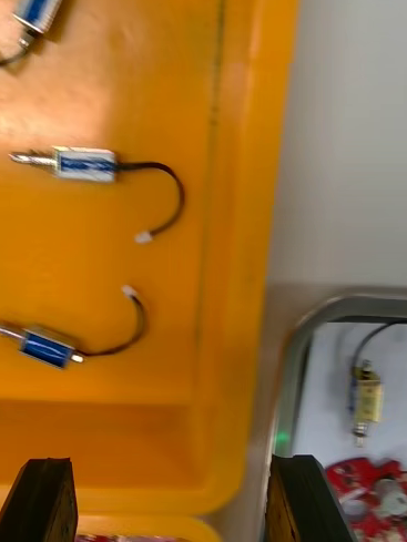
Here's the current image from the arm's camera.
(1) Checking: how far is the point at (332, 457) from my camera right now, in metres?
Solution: 0.297
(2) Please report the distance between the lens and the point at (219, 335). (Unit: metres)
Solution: 0.204
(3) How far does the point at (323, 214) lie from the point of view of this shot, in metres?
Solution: 0.250
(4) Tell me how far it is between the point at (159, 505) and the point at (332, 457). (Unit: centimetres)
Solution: 13.3
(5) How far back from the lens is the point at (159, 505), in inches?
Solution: 8.6
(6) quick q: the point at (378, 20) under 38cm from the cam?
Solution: Yep.
